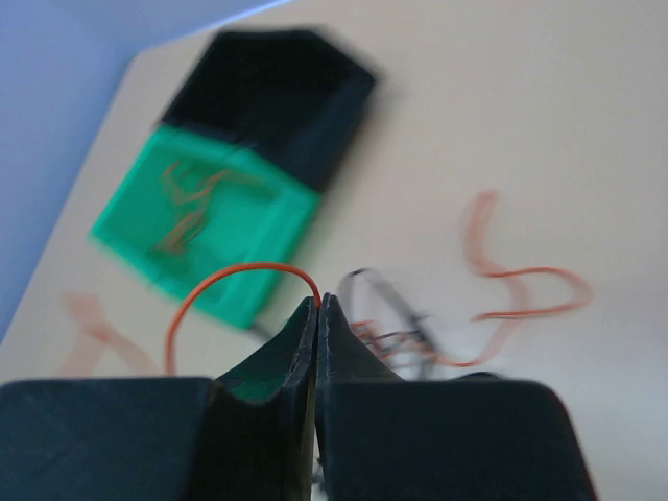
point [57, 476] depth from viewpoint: 3 cm
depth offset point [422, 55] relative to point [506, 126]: 7 cm
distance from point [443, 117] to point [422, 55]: 8 cm
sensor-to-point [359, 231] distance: 33 cm
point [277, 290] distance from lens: 35 cm
